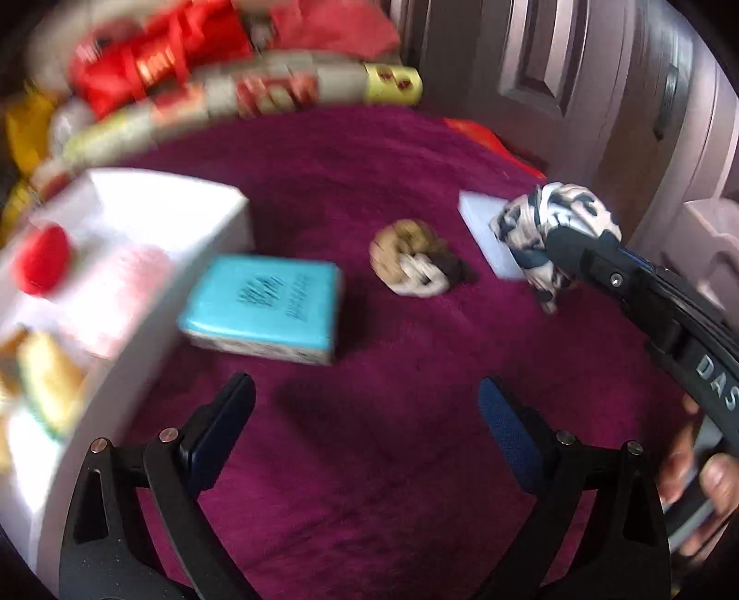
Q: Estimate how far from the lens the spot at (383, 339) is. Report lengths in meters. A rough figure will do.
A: about 0.16 meters
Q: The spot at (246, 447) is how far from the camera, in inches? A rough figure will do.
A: about 4 inches
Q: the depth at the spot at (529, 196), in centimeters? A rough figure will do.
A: about 12 centimeters
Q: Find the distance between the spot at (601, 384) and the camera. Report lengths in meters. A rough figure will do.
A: about 0.14 meters
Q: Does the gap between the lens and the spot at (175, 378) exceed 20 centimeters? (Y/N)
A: N
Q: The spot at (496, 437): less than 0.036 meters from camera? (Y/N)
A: N
